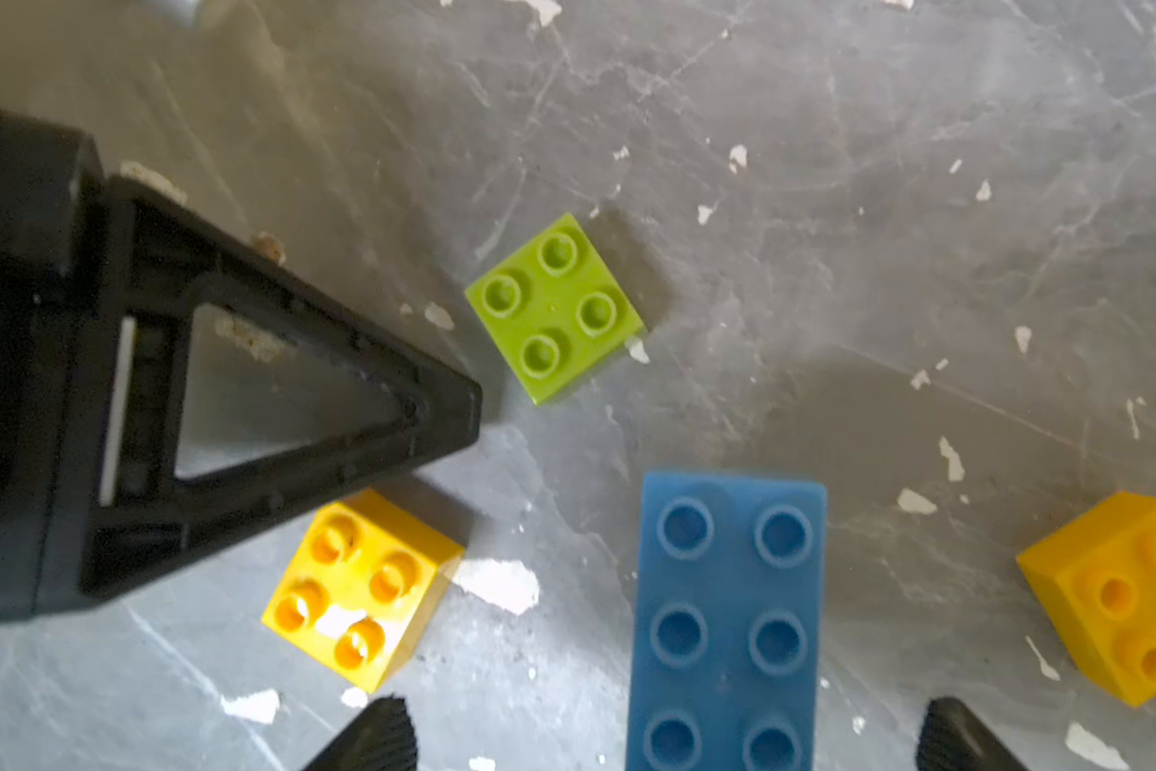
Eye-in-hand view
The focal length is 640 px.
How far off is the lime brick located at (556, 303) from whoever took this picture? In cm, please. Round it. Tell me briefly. The camera is 15 centimetres from the lime brick located at (556, 303).
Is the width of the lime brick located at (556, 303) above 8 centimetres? No
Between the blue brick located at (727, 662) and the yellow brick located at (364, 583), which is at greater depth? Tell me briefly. It's the yellow brick.
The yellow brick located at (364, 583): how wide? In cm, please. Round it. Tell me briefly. Maybe 3 centimetres.
